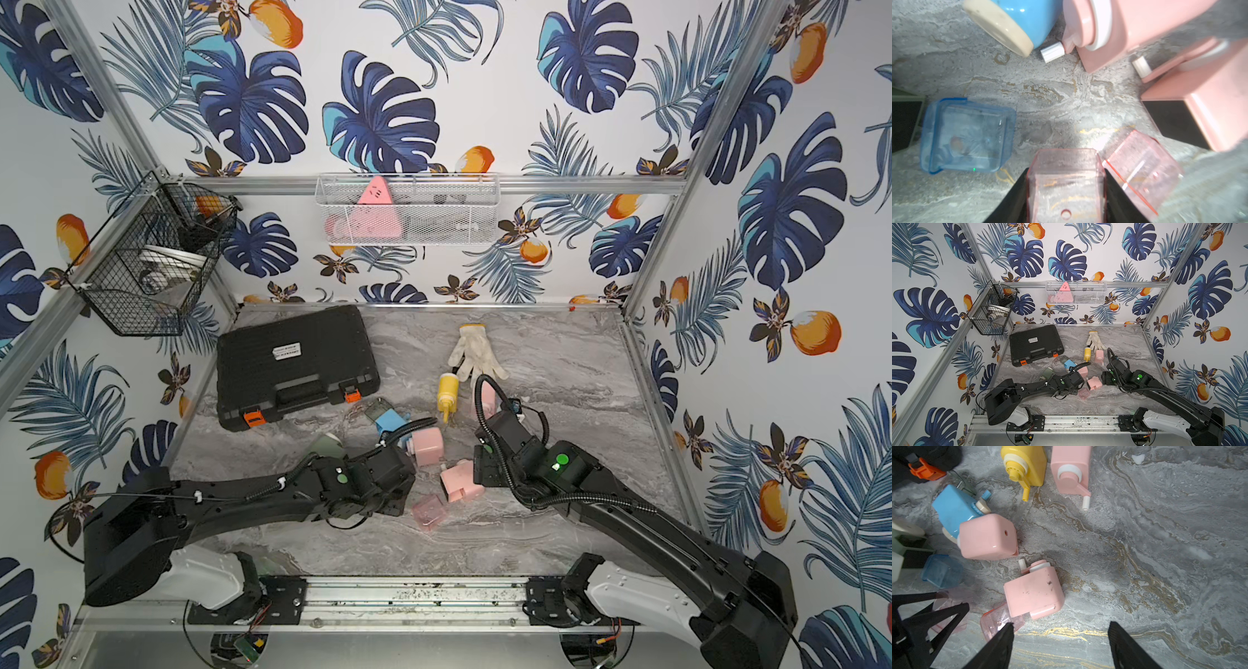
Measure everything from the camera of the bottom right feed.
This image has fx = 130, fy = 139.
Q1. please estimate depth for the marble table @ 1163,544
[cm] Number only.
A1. 22.8

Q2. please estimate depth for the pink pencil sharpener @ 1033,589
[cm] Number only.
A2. 18.4

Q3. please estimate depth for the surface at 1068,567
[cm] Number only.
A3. 23.8

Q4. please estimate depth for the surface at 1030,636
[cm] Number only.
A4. 23.3

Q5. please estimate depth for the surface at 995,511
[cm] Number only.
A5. 26.2

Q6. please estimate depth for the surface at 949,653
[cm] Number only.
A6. 24.4

